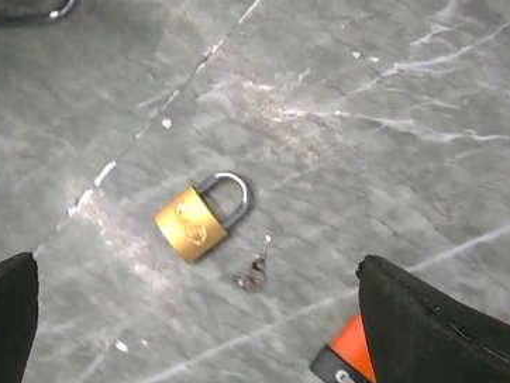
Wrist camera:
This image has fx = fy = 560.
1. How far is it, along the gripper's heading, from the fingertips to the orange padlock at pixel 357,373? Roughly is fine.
~3cm
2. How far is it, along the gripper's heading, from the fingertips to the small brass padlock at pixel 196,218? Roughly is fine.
~12cm
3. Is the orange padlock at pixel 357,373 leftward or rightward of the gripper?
right
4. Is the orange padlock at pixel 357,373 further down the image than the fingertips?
yes
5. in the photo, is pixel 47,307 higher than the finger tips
no
